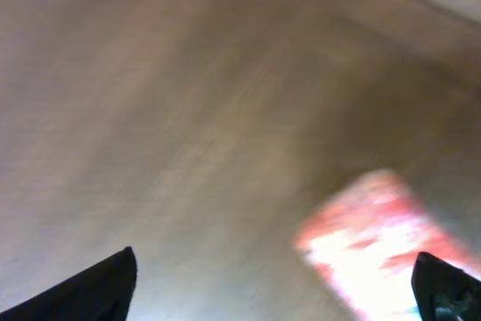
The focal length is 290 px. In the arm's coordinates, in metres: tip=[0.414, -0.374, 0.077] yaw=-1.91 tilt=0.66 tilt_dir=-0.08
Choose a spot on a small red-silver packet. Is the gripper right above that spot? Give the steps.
Small red-silver packet: pixel (362, 259)
Spot straight below the gripper: (300, 246)
Offset right in the image ≈ 0.036 m
Offset up in the image ≈ -0.005 m
Image right, in the arm's axes = (cos(yaw), sin(yaw)) = (cos(-1.91), sin(-1.91)) = (-0.333, -0.943)
Image up, in the arm's axes = (-sin(yaw), cos(yaw)) = (0.943, -0.333)
Move = offset right × image right + offset up × image up = 0.036 × (-0.333, -0.943) + (-0.005) × (0.943, -0.333) = (-0.017, -0.032) m
New position = tip + move = (0.414, -0.374) + (-0.017, -0.032) = (0.397, -0.406) m
Length of the move = √((-0.017)² + (-0.032)²) = 0.036 m
Lined up (within 0.02 m)? 0.036 ≥ 0.02, so no
